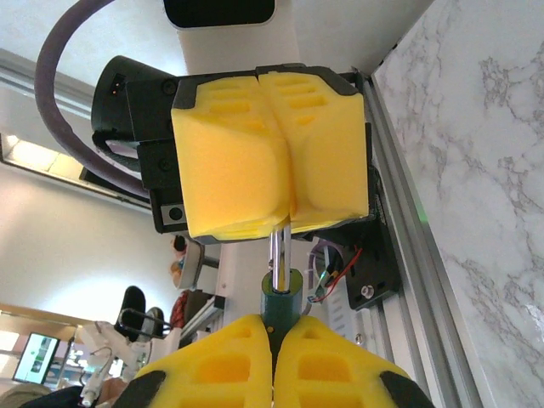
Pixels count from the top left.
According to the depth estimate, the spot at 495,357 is 22.9 centimetres from the camera.
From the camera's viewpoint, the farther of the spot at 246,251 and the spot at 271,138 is the spot at 246,251.
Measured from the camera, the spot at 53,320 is 270.8 centimetres away.
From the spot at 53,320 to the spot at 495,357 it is 325.5 centimetres.
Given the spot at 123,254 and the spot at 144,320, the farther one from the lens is the spot at 123,254.
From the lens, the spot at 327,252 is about 44.3 centimetres away.
